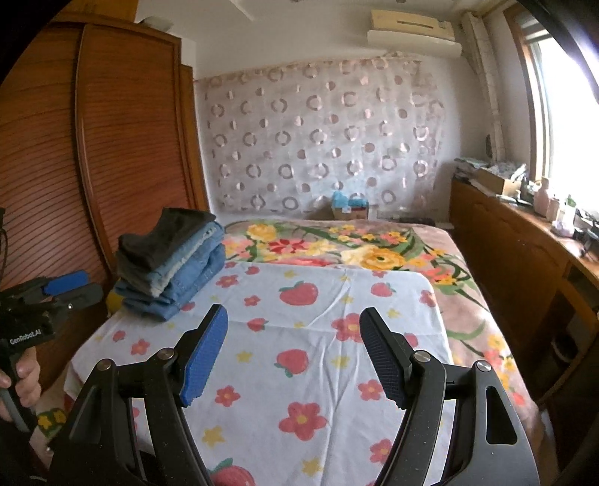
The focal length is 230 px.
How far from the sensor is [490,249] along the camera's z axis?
3.847 ft

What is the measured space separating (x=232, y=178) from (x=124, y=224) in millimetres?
1513

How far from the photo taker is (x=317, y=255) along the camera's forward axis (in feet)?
3.86

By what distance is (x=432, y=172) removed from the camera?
174.1 centimetres

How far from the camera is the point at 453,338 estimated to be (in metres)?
0.56

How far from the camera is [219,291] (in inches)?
19.16

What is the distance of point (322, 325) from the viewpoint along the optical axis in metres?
0.38

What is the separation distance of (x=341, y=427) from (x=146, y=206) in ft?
3.87

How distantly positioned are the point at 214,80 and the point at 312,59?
38.69 inches

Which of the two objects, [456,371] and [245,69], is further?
[245,69]

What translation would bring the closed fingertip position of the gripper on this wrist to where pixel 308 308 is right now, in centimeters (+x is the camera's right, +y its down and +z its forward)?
(2.8, 7.7, 29.1)

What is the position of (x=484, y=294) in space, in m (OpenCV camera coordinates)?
(1.300, 0.320, 1.141)

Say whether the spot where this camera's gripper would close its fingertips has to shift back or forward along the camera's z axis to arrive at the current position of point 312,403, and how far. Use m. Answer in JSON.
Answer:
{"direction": "forward", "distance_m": 0.118}

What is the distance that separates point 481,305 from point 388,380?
0.92m

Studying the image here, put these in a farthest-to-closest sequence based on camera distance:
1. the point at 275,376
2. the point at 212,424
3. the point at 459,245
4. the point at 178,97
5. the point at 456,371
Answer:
the point at 459,245, the point at 178,97, the point at 275,376, the point at 212,424, the point at 456,371

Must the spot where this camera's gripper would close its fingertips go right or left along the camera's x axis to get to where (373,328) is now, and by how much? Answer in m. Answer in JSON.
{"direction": "right", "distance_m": 0.035}

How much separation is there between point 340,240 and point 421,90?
160.2 centimetres

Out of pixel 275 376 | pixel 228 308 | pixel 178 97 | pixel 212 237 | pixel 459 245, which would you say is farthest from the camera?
pixel 459 245

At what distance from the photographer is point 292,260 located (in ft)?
3.69

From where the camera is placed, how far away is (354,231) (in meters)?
1.37

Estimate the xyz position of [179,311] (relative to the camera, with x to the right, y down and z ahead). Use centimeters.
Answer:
(-23.8, 13.4, 42.8)

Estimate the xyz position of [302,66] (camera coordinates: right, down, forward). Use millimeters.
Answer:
(85, -1617, 1593)

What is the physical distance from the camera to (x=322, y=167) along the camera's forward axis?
201.1 cm

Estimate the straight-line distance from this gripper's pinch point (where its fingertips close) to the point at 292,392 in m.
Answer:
0.21

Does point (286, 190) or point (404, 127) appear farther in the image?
point (286, 190)

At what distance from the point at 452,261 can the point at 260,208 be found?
1.82 m
